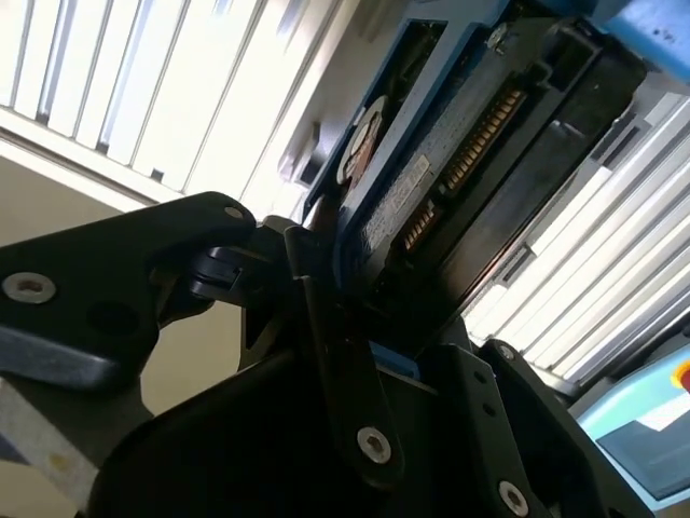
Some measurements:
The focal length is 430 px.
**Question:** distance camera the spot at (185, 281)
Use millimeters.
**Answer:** 96 millimeters

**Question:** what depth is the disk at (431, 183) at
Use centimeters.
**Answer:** 9 centimeters

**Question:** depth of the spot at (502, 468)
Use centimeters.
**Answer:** 7 centimeters

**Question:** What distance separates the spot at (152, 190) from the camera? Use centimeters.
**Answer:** 32 centimeters

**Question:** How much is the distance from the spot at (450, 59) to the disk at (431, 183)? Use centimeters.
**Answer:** 4 centimeters

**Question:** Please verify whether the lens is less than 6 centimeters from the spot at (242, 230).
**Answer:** no

